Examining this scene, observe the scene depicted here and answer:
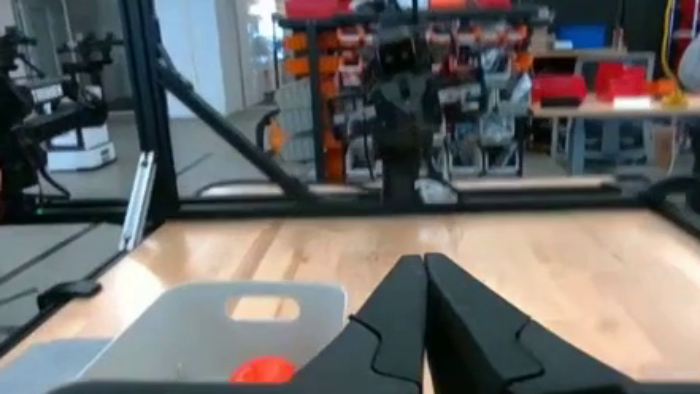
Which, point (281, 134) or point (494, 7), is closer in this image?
point (494, 7)

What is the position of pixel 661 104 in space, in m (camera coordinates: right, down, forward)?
(1.572, -0.468, 2.507)

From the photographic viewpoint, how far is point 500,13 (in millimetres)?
2213

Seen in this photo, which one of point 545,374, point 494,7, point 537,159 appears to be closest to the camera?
point 545,374

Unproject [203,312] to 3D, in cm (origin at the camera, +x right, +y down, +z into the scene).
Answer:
(-11.4, 9.0, 40.9)

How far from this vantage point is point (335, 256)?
2.118 feet

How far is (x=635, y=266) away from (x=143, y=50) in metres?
0.707

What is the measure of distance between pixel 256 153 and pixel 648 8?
470.3 centimetres

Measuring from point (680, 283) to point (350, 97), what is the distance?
418 mm

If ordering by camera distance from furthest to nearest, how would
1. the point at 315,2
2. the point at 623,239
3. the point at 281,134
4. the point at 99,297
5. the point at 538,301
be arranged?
the point at 281,134 → the point at 315,2 → the point at 623,239 → the point at 99,297 → the point at 538,301

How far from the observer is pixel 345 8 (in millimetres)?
2687

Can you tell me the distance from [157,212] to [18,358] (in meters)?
0.369

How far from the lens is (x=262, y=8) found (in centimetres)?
473.5

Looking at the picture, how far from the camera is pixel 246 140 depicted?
0.778m

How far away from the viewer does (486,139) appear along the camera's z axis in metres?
2.399

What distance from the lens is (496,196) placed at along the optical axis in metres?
0.806

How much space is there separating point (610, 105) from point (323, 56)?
1.512 m

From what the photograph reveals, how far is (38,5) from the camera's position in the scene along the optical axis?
4.594m

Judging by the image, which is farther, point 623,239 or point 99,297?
point 623,239

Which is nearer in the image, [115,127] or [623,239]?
[623,239]

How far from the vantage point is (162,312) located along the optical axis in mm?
379

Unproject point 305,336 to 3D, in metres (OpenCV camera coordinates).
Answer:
(-0.034, 0.109, 0.407)

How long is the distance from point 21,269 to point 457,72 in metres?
2.989
